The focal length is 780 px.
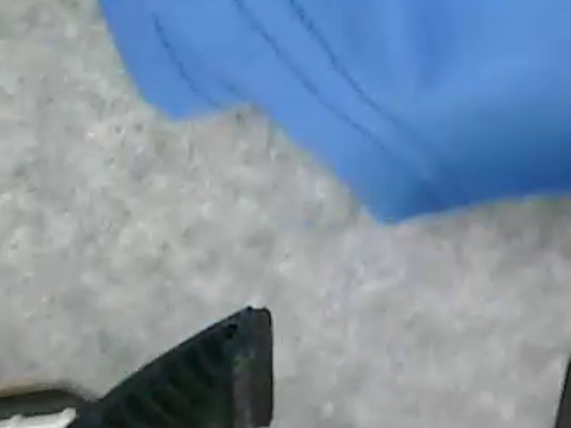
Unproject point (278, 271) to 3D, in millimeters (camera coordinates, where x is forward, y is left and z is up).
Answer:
(173, 2, -13)

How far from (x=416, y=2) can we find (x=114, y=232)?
82mm

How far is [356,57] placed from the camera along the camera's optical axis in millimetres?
142

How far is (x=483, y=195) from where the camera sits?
15.4 cm

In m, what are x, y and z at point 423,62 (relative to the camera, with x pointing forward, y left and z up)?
(0.141, -0.025, 0.028)

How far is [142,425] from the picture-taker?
103mm

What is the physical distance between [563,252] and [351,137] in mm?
51

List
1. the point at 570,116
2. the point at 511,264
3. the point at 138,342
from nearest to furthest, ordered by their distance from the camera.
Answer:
the point at 570,116 < the point at 511,264 < the point at 138,342

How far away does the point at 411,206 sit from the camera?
158 mm

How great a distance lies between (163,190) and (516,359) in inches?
3.50

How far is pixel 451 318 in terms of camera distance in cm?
17.4

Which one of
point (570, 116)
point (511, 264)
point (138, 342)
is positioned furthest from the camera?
point (138, 342)

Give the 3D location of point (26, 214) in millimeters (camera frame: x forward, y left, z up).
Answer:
(174, 56, 0)

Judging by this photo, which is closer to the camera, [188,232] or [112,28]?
[112,28]

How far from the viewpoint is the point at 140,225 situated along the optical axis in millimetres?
171

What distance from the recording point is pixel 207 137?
0.156 meters

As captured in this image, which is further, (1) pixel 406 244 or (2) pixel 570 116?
(1) pixel 406 244

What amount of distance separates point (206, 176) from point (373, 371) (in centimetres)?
6.4

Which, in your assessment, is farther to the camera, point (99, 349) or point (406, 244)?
point (99, 349)

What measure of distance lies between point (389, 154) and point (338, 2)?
0.032 m

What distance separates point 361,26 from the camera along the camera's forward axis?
0.139 metres

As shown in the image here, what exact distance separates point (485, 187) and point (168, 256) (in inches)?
2.80

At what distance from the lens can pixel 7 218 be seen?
175mm
